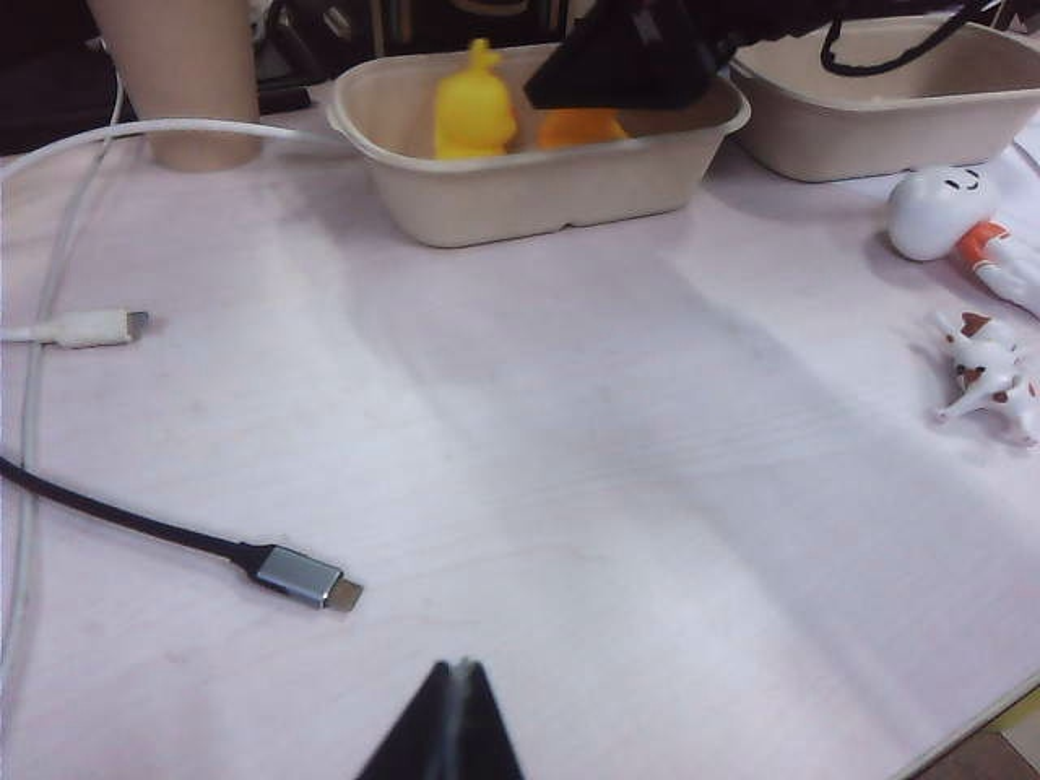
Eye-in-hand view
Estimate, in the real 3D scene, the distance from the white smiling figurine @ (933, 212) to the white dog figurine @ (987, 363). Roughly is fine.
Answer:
8 cm
